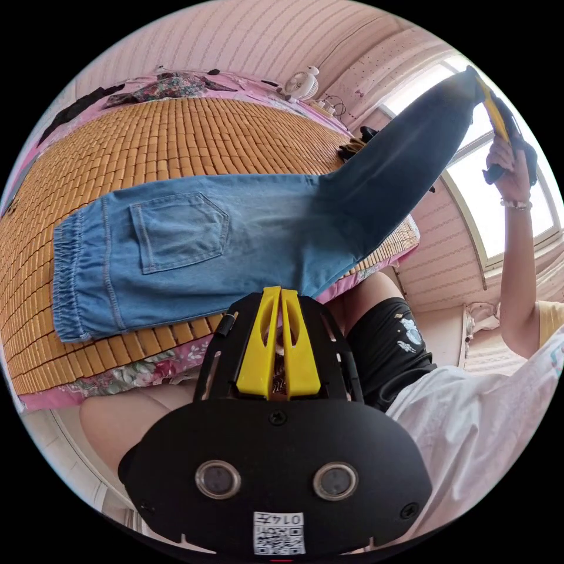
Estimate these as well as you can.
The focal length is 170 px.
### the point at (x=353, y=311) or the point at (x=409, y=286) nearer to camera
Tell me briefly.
Closer: the point at (x=353, y=311)

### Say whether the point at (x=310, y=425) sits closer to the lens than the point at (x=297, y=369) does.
yes

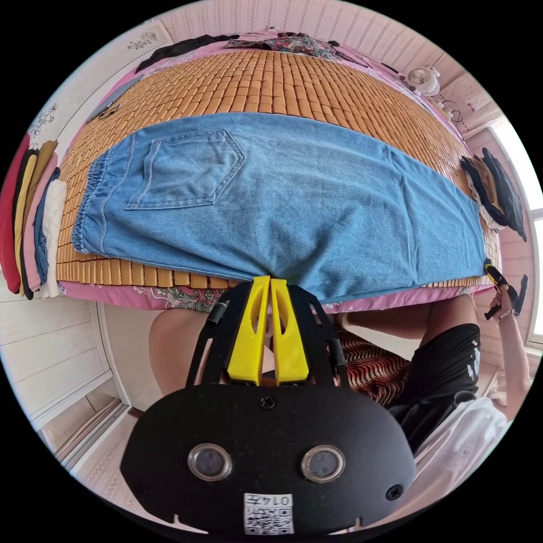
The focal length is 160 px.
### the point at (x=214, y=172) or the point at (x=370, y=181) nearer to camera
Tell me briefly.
Closer: the point at (x=214, y=172)

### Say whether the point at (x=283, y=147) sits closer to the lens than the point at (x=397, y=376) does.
yes

